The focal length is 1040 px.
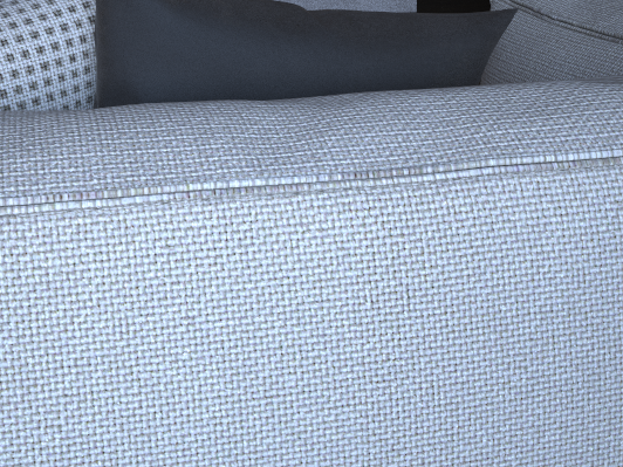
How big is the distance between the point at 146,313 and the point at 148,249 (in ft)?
0.15

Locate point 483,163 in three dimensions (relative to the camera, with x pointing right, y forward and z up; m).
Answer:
(0.13, 0.79, 0.05)

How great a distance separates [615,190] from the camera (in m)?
0.81

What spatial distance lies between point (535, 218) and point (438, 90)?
17 cm

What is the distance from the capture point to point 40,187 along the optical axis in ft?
2.38

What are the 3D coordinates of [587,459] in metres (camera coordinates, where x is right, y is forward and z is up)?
(0.22, 0.83, -0.18)

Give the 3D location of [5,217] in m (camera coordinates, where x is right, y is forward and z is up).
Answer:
(-0.21, 0.71, 0.01)

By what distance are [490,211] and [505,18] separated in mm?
413

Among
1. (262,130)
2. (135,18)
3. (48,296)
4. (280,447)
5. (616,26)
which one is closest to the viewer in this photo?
(48,296)

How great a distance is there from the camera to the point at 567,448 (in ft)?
2.71

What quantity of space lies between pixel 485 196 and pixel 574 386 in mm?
167

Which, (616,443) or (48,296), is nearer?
(48,296)

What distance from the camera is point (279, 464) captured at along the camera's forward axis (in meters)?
0.77

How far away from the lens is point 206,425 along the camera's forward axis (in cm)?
75

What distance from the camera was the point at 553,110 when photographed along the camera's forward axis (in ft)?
2.81

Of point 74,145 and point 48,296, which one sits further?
point 74,145

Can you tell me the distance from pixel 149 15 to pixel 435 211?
0.36 metres

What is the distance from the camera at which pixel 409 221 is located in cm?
77

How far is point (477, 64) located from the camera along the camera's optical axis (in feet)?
3.63

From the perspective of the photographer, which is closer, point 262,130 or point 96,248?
point 96,248

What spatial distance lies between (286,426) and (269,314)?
0.08 meters

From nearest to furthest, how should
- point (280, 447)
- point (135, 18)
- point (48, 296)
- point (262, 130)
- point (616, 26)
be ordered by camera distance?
point (48, 296) < point (280, 447) < point (262, 130) < point (135, 18) < point (616, 26)

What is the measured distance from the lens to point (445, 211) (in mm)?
775
